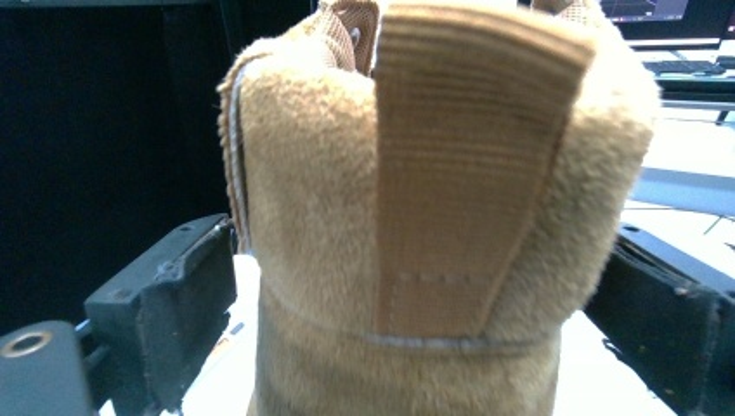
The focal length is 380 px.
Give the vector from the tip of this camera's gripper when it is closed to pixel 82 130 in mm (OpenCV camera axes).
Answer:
(-750, -206, 861)

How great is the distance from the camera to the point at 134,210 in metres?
1.16

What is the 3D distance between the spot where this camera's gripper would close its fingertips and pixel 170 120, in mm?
1285

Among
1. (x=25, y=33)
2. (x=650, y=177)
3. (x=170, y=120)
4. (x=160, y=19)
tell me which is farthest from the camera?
(x=650, y=177)

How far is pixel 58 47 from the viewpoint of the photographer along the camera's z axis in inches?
34.55

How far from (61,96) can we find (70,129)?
82mm

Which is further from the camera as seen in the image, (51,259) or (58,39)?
(51,259)

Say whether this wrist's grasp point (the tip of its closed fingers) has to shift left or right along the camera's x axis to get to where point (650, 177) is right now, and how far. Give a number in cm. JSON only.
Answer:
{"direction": "right", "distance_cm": 103.4}

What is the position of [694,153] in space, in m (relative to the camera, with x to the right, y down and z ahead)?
(1.249, -0.205, 1.425)

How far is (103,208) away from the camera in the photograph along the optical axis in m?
1.07

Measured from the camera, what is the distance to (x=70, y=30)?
2.912ft

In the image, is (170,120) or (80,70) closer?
(80,70)

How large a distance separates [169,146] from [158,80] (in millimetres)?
205

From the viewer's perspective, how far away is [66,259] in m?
1.01

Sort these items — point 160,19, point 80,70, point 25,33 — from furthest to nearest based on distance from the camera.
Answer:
point 160,19
point 80,70
point 25,33

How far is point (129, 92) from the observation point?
105.7cm

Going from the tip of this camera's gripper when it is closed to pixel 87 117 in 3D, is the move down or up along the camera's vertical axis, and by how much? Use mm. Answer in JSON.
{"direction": "up", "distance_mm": 242}

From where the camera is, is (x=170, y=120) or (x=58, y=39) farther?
(x=170, y=120)

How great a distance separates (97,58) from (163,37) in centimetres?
20.9

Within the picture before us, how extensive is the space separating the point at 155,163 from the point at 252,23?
559 millimetres

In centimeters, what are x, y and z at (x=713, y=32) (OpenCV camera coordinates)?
(105.9, -53.6, 114.9)

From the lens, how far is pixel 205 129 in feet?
4.32

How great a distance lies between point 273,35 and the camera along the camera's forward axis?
1246 millimetres

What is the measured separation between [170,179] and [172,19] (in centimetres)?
49.0

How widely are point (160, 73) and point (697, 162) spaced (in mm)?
1854

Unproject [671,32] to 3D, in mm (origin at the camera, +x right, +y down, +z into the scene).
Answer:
(961, -552, 1179)

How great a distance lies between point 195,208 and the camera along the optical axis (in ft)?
4.50
